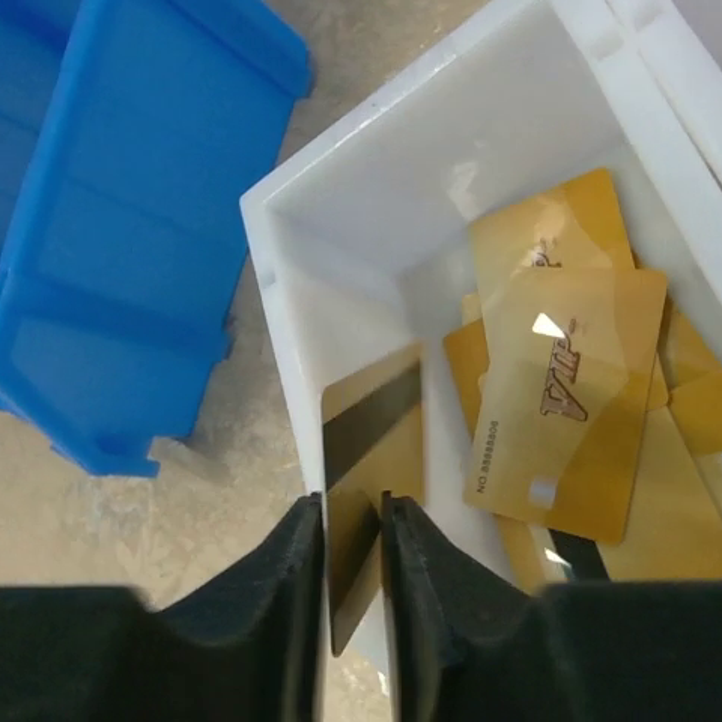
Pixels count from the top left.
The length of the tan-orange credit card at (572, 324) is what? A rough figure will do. 8 cm.
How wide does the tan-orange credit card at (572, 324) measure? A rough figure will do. 5 cm.
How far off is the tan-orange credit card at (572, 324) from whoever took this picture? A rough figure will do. 22 cm.
